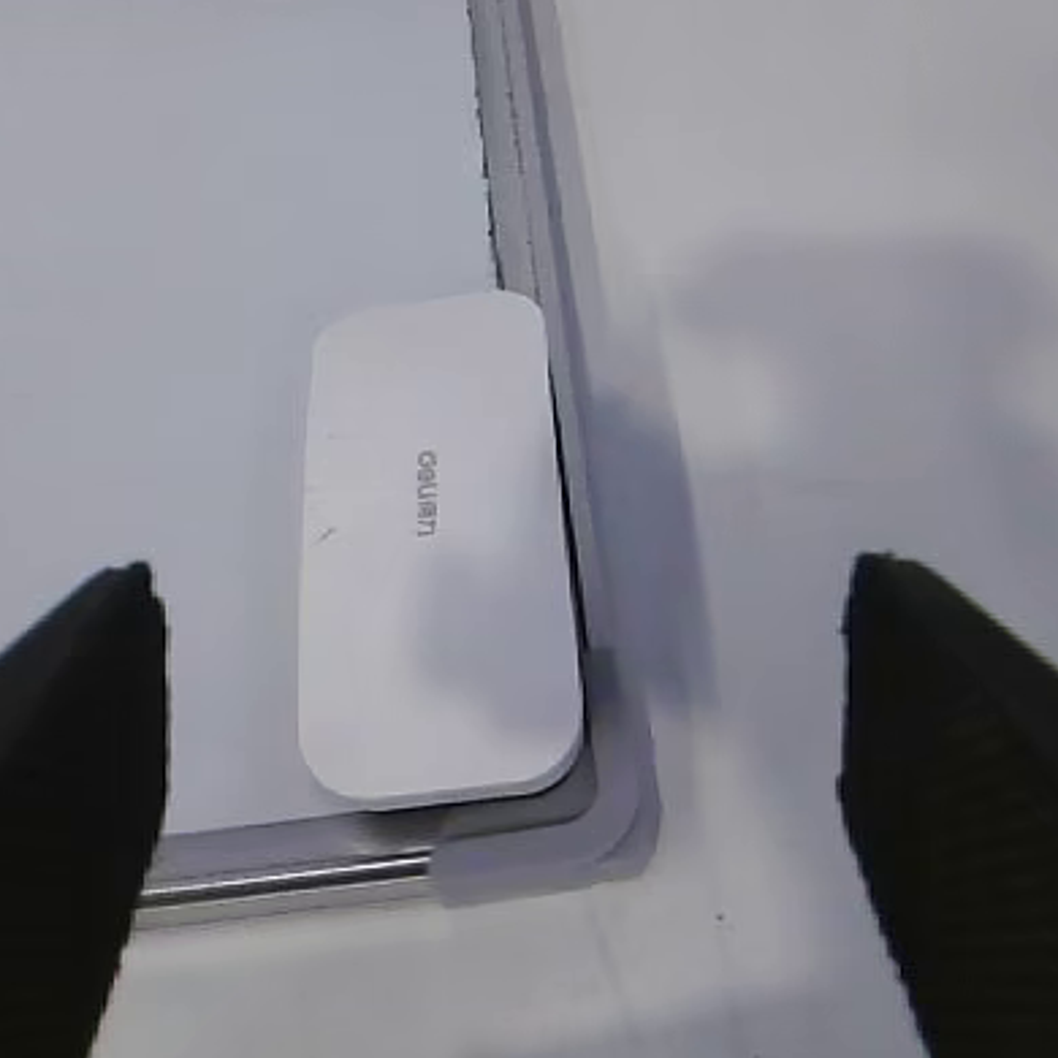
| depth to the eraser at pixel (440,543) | 30.1 cm |
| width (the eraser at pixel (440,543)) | 6.1 cm |
